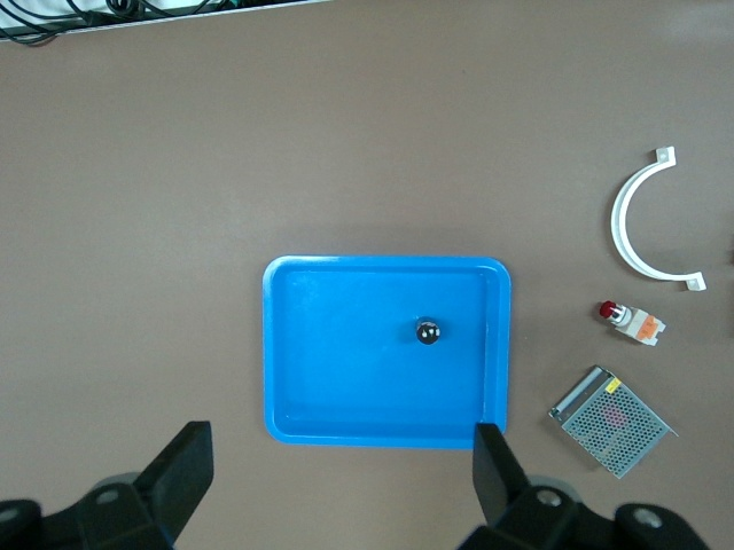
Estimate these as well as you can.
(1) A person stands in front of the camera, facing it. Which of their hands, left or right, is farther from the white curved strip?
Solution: right
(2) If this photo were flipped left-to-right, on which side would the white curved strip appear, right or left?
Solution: left
